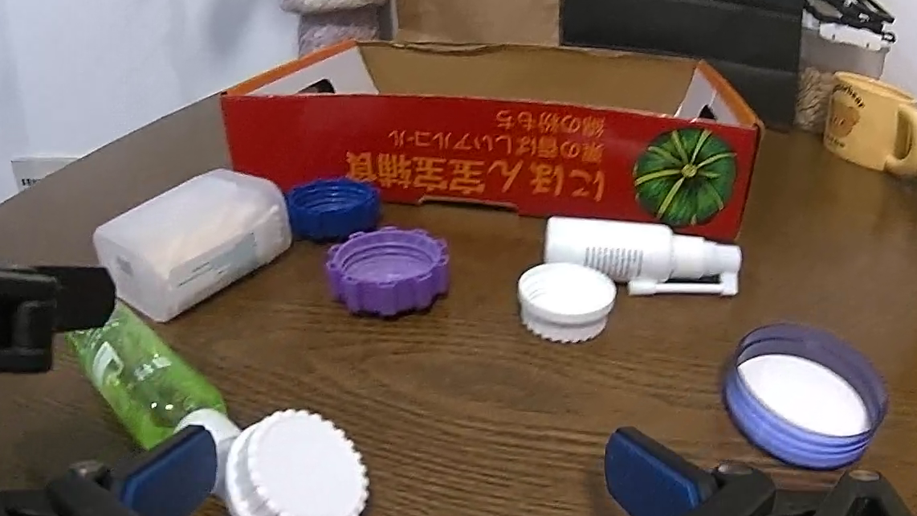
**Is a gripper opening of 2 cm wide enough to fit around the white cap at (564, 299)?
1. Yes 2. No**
2. No

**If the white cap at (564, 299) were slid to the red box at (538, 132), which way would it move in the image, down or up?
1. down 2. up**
2. up

